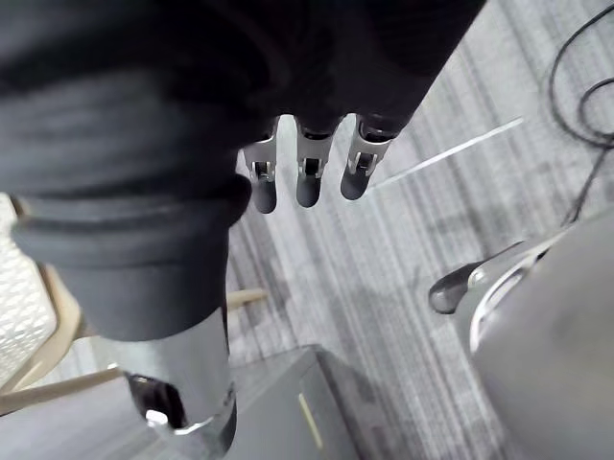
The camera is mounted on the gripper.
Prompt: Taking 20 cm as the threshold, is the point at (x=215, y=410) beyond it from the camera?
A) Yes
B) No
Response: B

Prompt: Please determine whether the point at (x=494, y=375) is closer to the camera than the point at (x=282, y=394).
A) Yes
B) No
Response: A

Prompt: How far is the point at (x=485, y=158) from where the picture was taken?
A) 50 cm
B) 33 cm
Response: A

